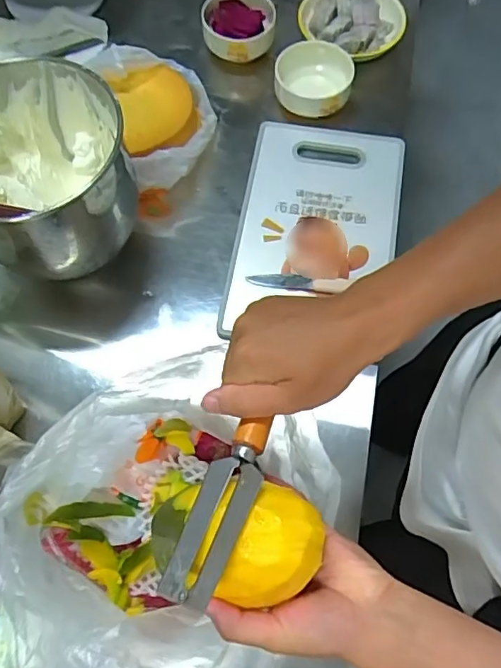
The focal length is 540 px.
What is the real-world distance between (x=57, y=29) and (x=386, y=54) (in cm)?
55.8

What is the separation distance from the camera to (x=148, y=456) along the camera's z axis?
54.4 cm

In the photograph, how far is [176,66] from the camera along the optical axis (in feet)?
2.723

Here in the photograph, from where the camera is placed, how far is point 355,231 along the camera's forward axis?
2.587 feet

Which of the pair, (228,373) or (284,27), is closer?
(228,373)

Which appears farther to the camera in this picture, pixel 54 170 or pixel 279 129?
pixel 279 129

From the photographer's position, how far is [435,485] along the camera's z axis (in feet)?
1.691

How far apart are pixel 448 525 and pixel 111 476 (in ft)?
1.050

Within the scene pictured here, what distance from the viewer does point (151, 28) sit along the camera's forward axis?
95.0 cm

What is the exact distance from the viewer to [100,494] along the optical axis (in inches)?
21.69

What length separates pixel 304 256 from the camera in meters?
0.759

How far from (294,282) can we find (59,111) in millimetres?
382

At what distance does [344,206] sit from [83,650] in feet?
2.111

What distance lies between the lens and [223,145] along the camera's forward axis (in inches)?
33.73

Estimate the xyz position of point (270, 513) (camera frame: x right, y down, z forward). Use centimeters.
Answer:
(1.3, 11.4, 33.9)

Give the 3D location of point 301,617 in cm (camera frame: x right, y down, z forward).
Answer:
(3.4, 18.9, 35.4)

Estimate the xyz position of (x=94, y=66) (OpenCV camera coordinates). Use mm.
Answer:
(-226, -386, 787)

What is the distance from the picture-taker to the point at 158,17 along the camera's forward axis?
938mm

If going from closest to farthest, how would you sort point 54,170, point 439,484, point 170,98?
point 439,484 → point 54,170 → point 170,98

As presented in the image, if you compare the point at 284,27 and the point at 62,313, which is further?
the point at 284,27

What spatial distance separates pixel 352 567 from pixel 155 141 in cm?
69.1

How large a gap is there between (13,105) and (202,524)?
1.943 ft

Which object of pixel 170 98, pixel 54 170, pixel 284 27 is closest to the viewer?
pixel 54 170
